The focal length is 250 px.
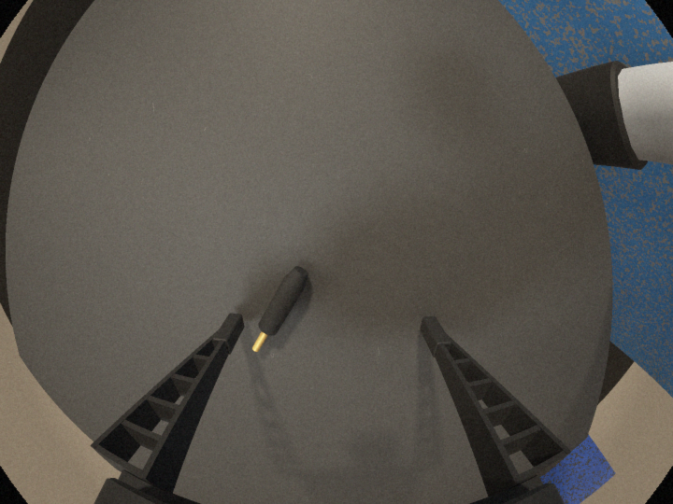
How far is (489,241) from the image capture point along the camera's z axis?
0.11 meters

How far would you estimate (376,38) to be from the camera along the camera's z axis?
8.3cm

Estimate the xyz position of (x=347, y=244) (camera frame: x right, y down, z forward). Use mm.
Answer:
(5, -4, 113)

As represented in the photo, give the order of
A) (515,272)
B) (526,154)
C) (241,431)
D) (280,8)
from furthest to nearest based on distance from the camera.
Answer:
(241,431) > (515,272) > (526,154) > (280,8)

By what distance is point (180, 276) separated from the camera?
0.383ft

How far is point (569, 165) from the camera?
0.10 meters

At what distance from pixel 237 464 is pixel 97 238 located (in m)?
0.26

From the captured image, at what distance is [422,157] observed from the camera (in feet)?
0.33

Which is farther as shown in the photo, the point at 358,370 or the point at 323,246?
the point at 358,370

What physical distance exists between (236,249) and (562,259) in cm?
19.9

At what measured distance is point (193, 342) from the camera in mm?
130

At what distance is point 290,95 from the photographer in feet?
0.30

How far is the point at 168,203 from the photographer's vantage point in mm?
105

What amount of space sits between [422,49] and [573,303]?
0.673 feet

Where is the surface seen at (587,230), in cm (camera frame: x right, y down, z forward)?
(17.9, -1.6, 11.1)

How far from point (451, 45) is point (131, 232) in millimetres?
199

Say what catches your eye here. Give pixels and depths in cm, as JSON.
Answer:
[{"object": "plug", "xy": [281, 304], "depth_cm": 11.0}]

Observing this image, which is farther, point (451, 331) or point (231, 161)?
point (451, 331)
